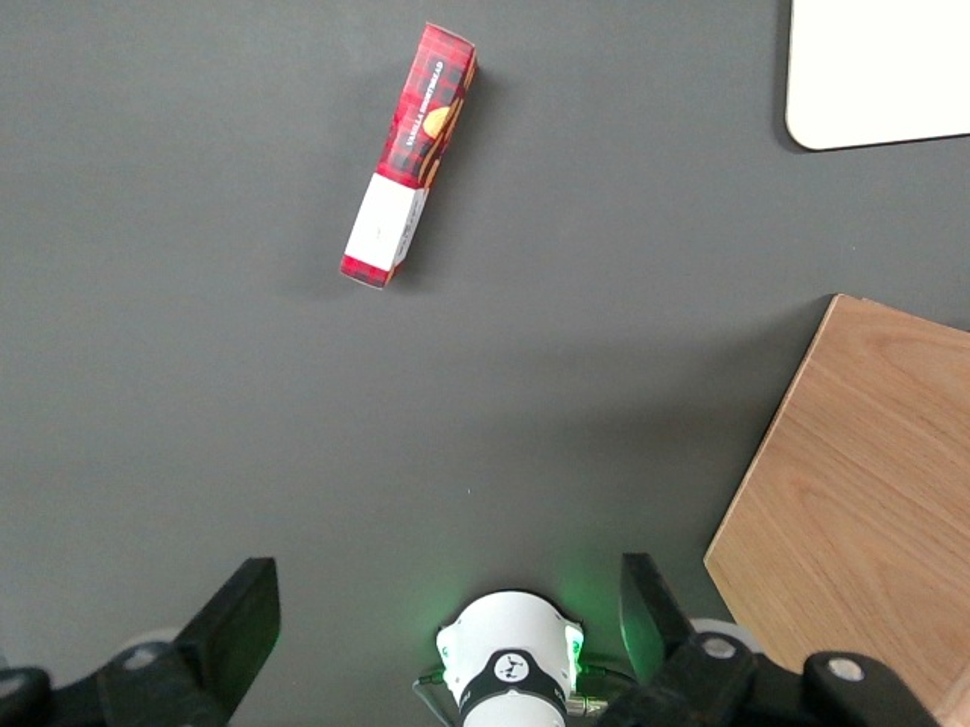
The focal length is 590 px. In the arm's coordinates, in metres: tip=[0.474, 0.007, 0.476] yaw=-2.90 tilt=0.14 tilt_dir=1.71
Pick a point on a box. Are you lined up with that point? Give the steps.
Box: pixel (443, 68)
Where the gripper would land: (481, 285)
Error right in the image ≈ -0.025 m
Error up in the image ≈ 0.188 m
Image right, in the arm's axes = (cos(yaw), sin(yaw)) = (cos(-2.90), sin(-2.90)) = (-0.971, -0.239)
Image up, in the arm's axes = (-sin(yaw), cos(yaw)) = (0.239, -0.971)
Move = error right × image right + error up × image up = -0.025 × (-0.971, -0.239) + 0.188 × (0.239, -0.971) = (0.069, -0.177) m
Target = tip + move = (0.474, 0.007) + (0.069, -0.177) = (0.543, -0.170) m
Distance to move = √(0.069² + (-0.177)²) = 0.190 m
Lined up (within 0.02 m)? 0.190 ≥ 0.02, so no
